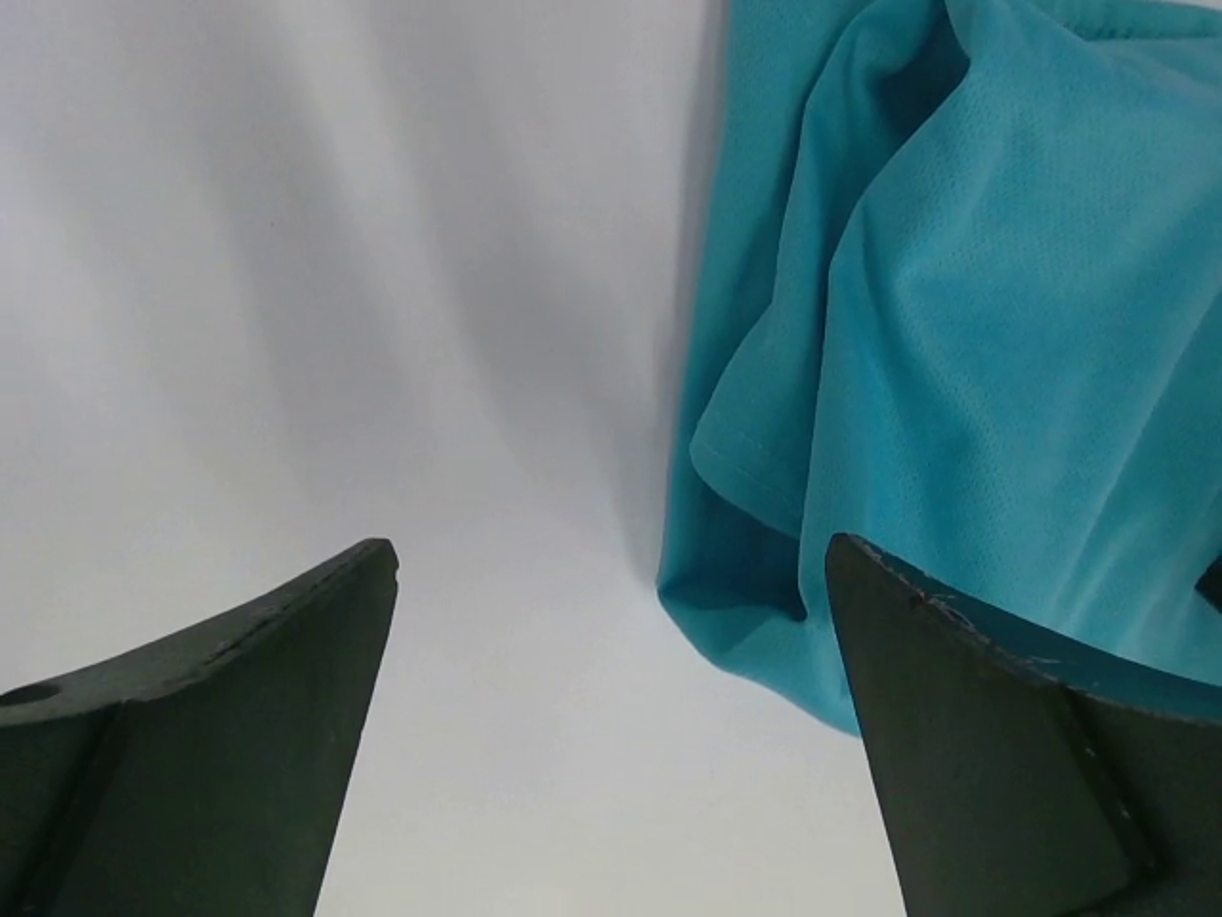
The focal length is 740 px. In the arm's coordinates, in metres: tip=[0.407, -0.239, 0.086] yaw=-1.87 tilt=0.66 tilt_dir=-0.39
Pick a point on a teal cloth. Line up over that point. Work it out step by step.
Teal cloth: pixel (957, 352)
Spot straight below the gripper: (585, 471)
Offset right in the image ≈ 0.088 m
Offset up in the image ≈ 0.036 m
Image right, in the arm's axes = (cos(yaw), sin(yaw)) = (cos(-1.87), sin(-1.87)) = (-0.295, -0.956)
Image up, in the arm's axes = (-sin(yaw), cos(yaw)) = (0.956, -0.295)
Move = offset right * image right + offset up * image up = 0.088 * (-0.295, -0.956) + 0.036 * (0.956, -0.295) = (0.008, -0.095) m
Target = tip + move = (0.407, -0.239) + (0.008, -0.095) = (0.415, -0.334) m
Distance to move = sqrt(0.008^2 + (-0.095)^2) = 0.095 m
Lined up to begin with (within 0.02 m)? 0.095 >= 0.02, so no
